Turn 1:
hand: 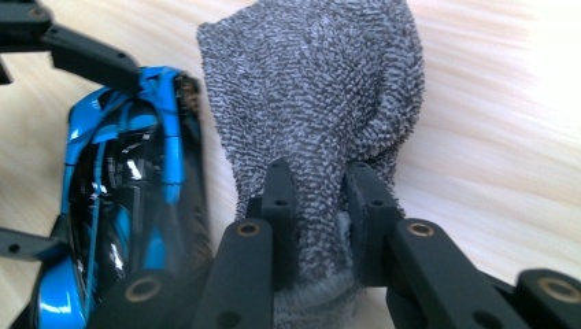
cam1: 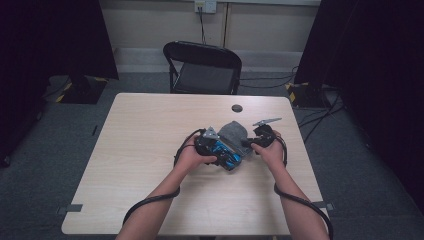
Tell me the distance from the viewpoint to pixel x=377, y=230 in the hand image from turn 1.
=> 71 mm
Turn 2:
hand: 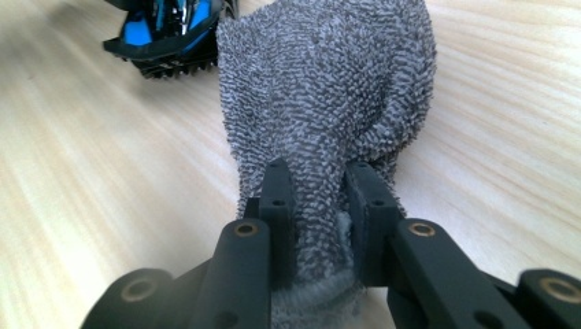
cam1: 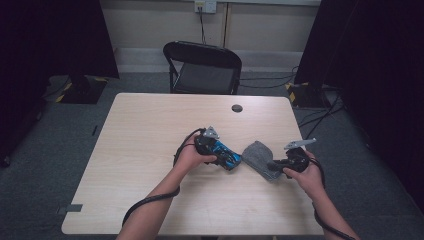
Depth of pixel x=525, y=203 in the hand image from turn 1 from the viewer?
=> 119 mm
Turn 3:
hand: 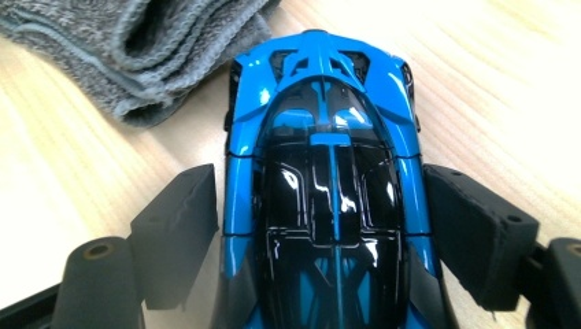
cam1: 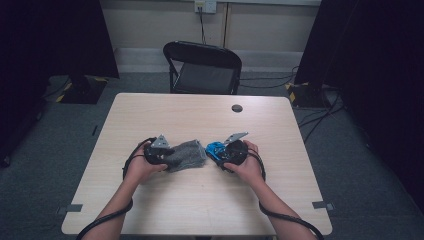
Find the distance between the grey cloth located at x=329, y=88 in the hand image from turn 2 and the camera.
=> 91 mm
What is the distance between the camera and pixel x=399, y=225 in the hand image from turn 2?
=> 69 mm
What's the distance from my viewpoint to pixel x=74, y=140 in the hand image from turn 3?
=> 123 mm
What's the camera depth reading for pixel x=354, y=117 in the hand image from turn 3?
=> 82 mm
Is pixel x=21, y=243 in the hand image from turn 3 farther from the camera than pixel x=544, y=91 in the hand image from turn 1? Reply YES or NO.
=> NO
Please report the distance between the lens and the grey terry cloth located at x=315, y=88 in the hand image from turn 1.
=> 93 mm
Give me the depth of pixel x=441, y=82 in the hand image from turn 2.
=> 146 mm
